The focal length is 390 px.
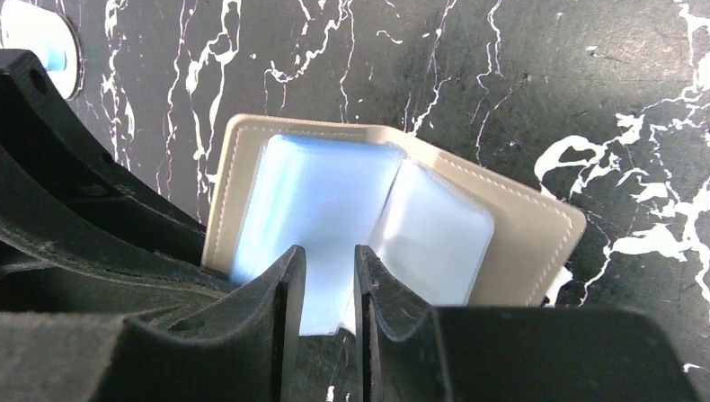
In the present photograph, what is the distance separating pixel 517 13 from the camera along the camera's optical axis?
0.14m

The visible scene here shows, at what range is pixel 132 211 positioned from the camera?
13.3 cm

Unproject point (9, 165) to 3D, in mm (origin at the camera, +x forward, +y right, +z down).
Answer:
(92, -84, -9)

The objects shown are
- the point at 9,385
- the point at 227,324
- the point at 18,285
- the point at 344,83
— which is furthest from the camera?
the point at 344,83

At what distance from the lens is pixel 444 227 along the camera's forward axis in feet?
0.47

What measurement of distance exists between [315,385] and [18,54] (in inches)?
8.28

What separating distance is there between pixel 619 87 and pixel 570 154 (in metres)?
0.03

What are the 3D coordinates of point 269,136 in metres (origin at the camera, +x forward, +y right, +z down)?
(0.134, -0.030, -0.022)

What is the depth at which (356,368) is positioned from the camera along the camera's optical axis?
0.21 m

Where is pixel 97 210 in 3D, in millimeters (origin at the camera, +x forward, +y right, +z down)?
(127, -86, 3)

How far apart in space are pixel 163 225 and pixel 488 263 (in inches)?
4.78

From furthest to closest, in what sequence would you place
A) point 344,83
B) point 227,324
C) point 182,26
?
point 182,26 > point 344,83 > point 227,324

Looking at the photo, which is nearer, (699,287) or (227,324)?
(227,324)

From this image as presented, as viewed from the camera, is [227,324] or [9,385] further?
[227,324]

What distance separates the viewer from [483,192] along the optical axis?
14.4cm

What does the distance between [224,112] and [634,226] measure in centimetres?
21.1

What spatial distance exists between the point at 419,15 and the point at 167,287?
0.458 ft

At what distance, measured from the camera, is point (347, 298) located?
167 millimetres

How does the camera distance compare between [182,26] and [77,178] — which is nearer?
[77,178]

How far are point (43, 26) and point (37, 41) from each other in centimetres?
2.0

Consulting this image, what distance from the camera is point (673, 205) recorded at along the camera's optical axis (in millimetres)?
124

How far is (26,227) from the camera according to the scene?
0.297 feet

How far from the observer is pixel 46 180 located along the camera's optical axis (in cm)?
11.9
